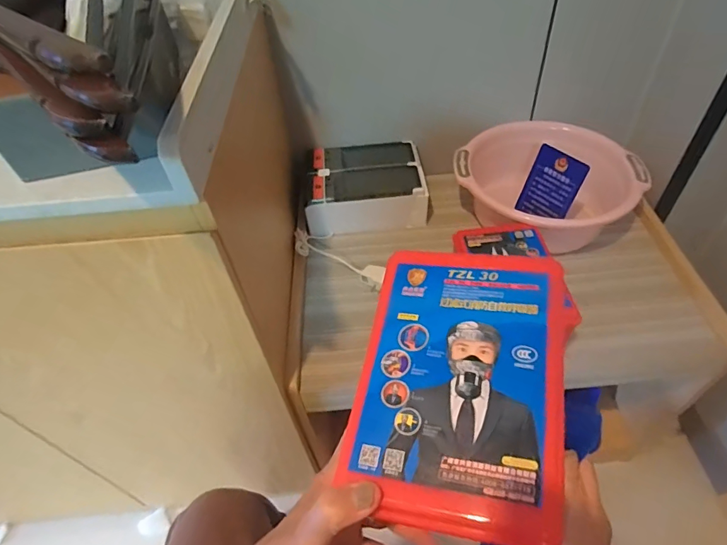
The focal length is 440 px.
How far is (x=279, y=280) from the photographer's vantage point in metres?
0.74

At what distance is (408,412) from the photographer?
0.28 m

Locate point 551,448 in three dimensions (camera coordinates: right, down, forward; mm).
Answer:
(111, 104, 252)

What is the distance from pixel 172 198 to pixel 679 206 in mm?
994

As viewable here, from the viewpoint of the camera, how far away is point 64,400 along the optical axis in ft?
2.01

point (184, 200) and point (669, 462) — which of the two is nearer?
point (184, 200)

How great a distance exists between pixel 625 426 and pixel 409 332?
88.8 centimetres

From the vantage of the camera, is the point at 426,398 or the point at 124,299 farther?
the point at 124,299

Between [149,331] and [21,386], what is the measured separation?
0.21m

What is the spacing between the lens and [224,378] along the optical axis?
590 mm

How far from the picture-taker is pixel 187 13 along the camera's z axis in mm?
545

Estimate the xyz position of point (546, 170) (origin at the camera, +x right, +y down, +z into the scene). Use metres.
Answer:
(0.329, -0.182, 0.784)

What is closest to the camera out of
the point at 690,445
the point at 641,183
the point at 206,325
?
the point at 206,325

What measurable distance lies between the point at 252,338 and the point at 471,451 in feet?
1.11

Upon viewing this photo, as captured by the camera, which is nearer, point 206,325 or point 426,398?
point 426,398

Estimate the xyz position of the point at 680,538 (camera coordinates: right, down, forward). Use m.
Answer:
(0.710, 0.596, 0.934)

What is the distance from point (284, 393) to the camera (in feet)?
2.10

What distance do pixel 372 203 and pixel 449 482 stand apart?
0.64 meters

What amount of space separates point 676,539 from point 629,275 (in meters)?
0.67

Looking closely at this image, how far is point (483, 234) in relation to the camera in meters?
0.69

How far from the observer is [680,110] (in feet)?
2.75

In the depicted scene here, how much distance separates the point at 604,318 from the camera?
69.6 centimetres

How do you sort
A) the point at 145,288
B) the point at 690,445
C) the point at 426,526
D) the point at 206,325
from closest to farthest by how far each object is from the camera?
1. the point at 426,526
2. the point at 145,288
3. the point at 206,325
4. the point at 690,445
